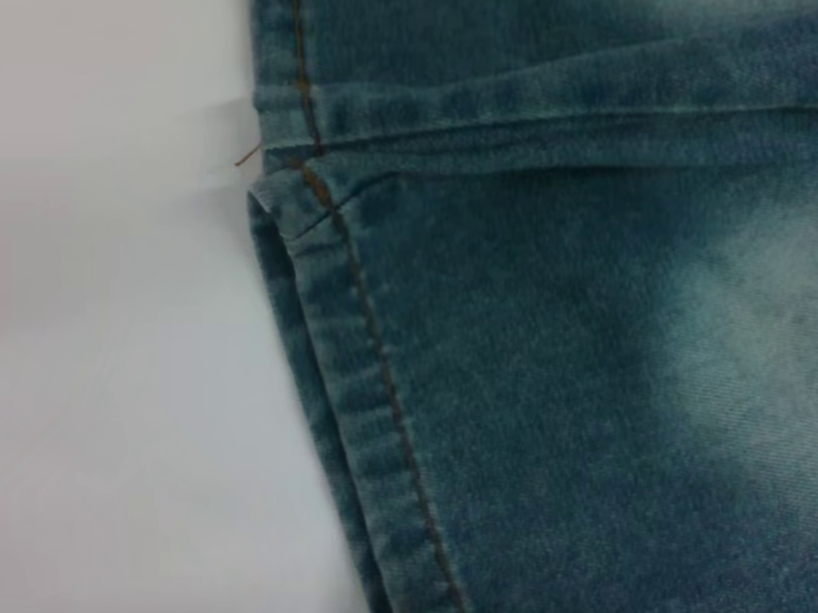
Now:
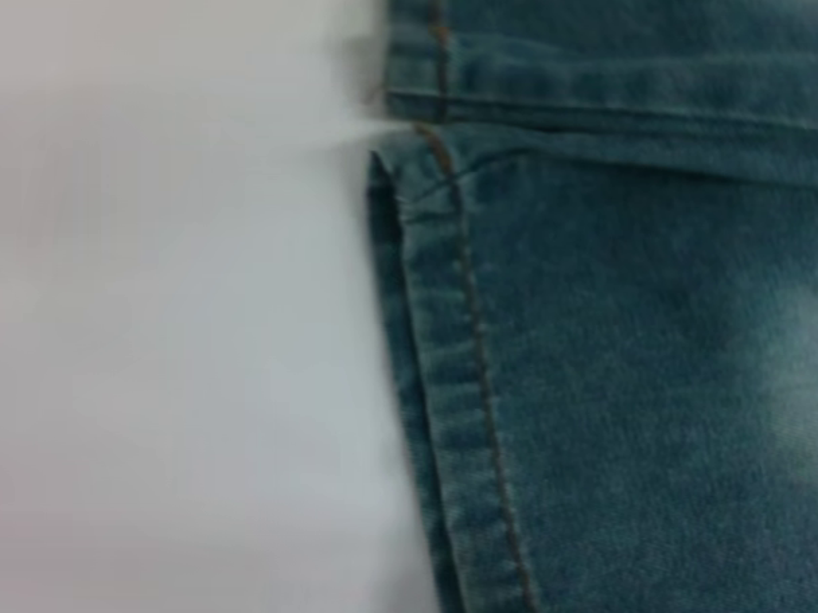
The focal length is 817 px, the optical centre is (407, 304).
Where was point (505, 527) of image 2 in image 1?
[433, 548]
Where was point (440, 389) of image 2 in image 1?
[352, 417]
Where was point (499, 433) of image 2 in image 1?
[417, 453]
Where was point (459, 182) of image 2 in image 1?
[341, 210]
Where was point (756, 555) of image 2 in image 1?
[687, 538]
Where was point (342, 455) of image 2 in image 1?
[263, 498]
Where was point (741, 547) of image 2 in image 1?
[672, 532]
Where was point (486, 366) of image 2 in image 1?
[395, 387]
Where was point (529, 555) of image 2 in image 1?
[460, 573]
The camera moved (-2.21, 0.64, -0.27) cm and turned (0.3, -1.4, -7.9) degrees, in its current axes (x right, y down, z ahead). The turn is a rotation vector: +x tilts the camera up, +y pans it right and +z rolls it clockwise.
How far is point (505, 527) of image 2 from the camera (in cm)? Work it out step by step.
Same point in image 1: (433, 548)
Lens distortion: small
With the camera's turn undone = (433, 548) rotated by (-0.3, 1.4, 7.9) degrees = (419, 555)
Shift in x = 419 - 505 = -86 px
Pixels from centre = 419 - 407 = 12 px
Depth = (focal length · move right - pixels from centre · move ahead) / shift = (817 · (-2.21) - 12 · (-0.27)) / (-86) = (-1805.57 - (-3.24)) / (-86) = -1802.33 / (-86) = 21.0 cm
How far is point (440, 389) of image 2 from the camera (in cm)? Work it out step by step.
Same point in image 1: (352, 417)
Lens distortion: small
With the camera's turn undone = (352, 417) rotated by (-0.3, 1.4, 7.9) degrees = (357, 414)
Shift in x = 357 - 440 = -83 px
Pixels from centre = 357 - 407 = -50 px
Depth = (focal length · move right - pixels from centre · move ahead) / shift = (817 · (-2.21) - (-50) · (-0.27)) / (-83) = (-1805.57 - 13.5) / (-83) = -1819.07 / (-83) = 21.9 cm
